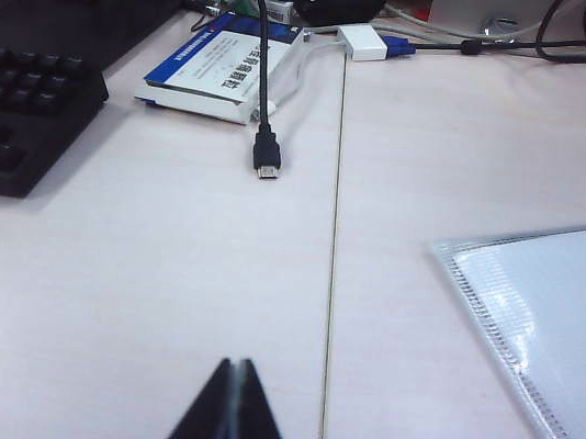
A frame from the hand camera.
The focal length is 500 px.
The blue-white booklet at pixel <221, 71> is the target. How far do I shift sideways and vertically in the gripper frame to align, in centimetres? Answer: You'd move 4.9 centimetres left and 5.0 centimetres down.
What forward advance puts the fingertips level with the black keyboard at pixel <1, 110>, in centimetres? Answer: 25.8 centimetres along the approach axis.
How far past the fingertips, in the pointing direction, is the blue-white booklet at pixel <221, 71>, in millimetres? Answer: I'd say 357 millimetres.
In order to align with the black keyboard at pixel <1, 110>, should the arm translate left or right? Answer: My answer: left.
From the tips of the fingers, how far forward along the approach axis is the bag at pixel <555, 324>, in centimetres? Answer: Approximately 13.9 centimetres.
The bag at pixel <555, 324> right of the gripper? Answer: Yes.
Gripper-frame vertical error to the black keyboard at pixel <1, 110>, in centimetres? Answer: You'd move 4.8 centimetres down.
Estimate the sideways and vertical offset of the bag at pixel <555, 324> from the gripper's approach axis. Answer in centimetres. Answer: Go 15.7 centimetres right and 12.6 centimetres down.
